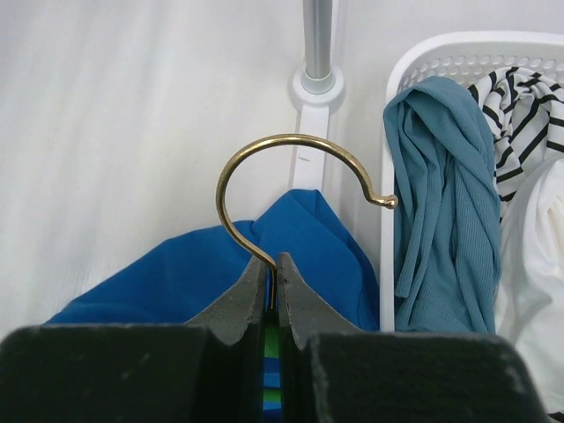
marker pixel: no marker in this image
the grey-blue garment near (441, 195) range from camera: 27.5cm
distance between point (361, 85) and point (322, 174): 12.7cm
